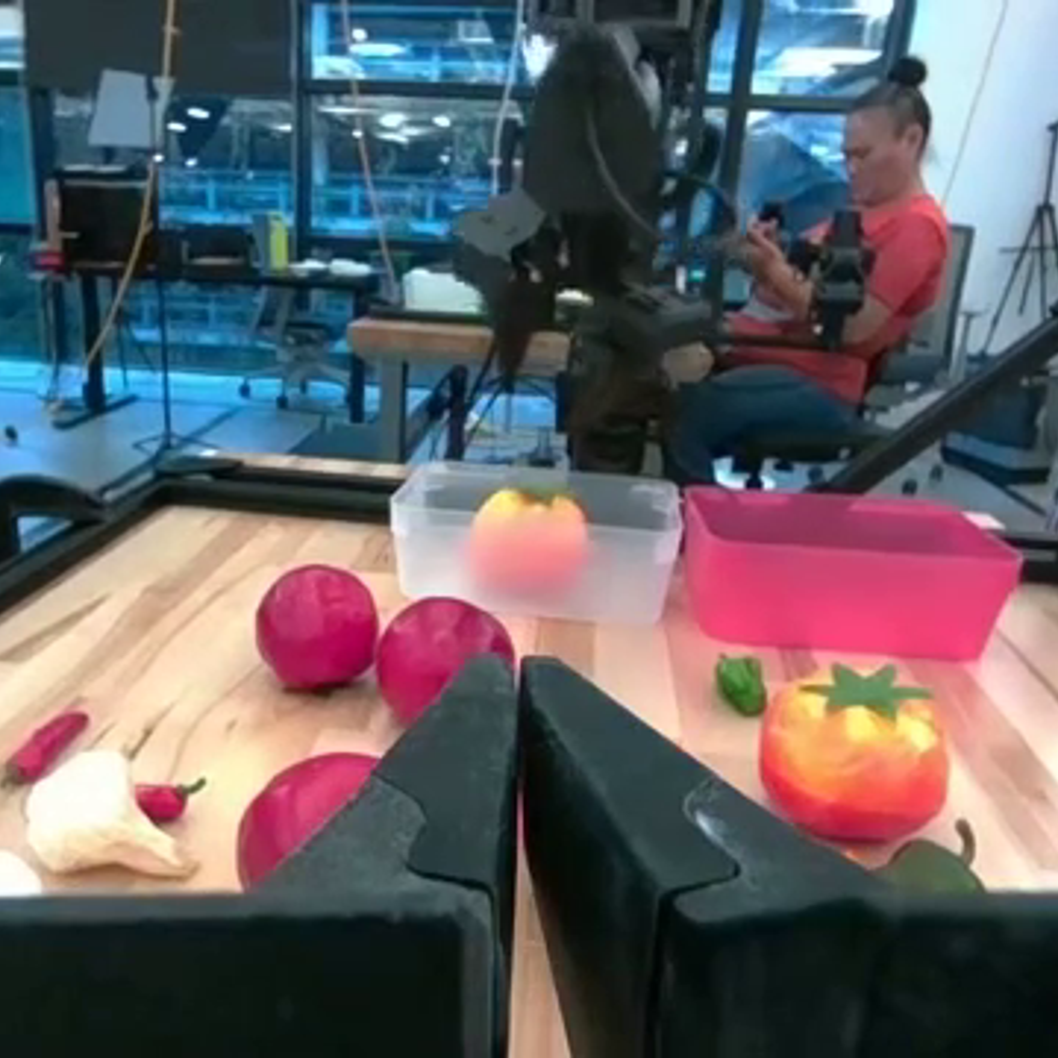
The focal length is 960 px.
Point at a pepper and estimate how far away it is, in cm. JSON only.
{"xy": [60, 730], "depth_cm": 44.2}
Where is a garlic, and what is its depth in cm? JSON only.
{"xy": [86, 824], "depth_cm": 35.1}
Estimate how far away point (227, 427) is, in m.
3.95
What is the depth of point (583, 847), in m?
0.08
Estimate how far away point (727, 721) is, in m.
0.49
